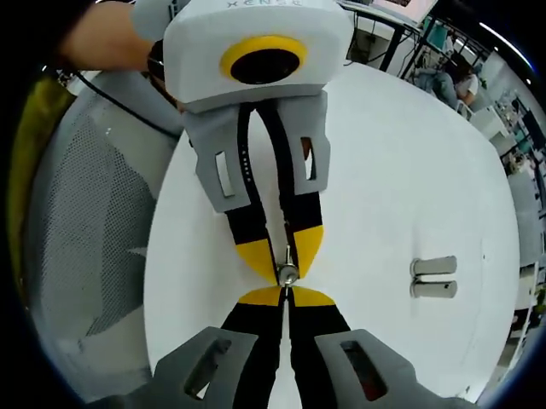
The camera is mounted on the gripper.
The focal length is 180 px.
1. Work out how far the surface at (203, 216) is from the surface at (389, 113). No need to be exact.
350 mm
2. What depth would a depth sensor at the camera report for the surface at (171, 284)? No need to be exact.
158 mm
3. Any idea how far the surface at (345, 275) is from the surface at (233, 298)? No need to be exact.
116 mm
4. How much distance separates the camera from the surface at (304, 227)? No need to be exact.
111 mm
